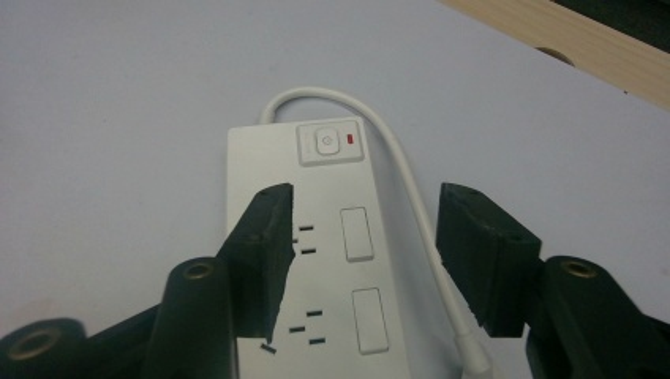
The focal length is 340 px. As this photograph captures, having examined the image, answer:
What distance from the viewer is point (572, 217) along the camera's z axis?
0.713 ft

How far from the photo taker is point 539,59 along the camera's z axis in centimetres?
27.1

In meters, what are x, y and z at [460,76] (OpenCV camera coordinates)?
(0.097, -0.086, 0.263)

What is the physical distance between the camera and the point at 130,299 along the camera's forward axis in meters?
0.193

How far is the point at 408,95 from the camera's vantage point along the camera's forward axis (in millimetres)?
255

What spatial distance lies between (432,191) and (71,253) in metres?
0.224

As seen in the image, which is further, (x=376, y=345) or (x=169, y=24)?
(x=169, y=24)

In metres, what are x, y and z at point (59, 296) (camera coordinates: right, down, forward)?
(-0.156, 0.061, 0.193)

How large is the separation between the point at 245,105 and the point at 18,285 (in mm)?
173

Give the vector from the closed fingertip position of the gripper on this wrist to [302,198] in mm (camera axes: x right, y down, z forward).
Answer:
(-27, -1, 81)

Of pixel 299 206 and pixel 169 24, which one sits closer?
pixel 299 206

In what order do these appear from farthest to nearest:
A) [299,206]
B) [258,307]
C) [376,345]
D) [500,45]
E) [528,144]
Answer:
[500,45], [528,144], [299,206], [376,345], [258,307]

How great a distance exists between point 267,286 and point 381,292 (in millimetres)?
111

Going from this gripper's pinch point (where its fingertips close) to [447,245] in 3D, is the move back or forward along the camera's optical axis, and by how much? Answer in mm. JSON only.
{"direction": "back", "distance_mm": 18}

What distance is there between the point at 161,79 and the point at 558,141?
29.3 centimetres

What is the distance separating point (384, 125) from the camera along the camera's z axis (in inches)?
9.08

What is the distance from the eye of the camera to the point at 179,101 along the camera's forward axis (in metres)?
0.250

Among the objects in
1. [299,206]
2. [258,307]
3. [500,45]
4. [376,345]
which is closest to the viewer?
[258,307]

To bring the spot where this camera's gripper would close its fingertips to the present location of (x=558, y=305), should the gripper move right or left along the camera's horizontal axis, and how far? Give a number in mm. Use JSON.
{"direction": "right", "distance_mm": 31}

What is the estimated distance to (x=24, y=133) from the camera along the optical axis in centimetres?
23.7

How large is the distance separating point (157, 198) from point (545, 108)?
0.916ft

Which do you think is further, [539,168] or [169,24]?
[169,24]

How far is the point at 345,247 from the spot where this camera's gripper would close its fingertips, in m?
0.074

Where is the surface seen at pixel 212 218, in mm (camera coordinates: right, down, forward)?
(-76, 19, 214)

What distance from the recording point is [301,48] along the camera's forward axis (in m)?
0.273

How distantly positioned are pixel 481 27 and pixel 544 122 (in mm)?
100

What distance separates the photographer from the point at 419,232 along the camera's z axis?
21.2cm
